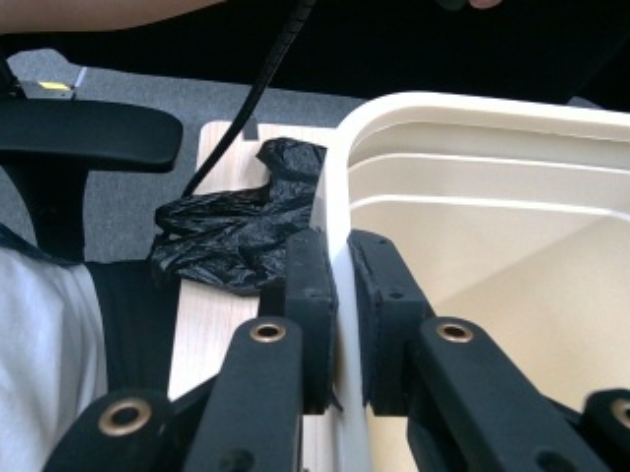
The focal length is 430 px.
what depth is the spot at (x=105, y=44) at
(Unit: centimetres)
About 129.4cm from the camera.
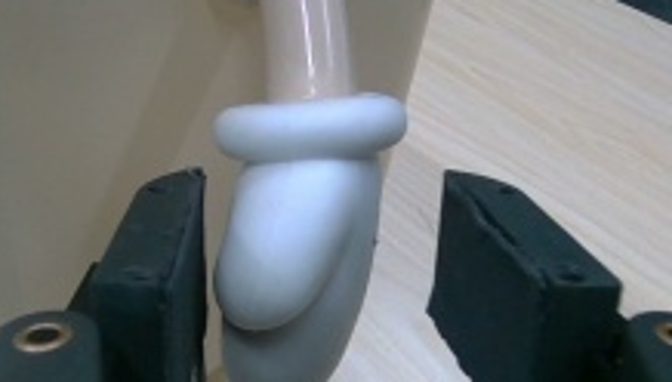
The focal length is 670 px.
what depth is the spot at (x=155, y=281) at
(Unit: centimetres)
About 7.0cm from the camera.
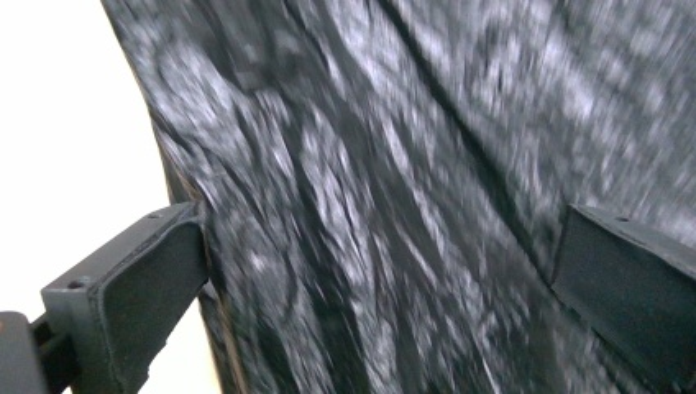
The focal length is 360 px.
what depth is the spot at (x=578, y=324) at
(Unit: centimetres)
About 9.0cm from the camera.
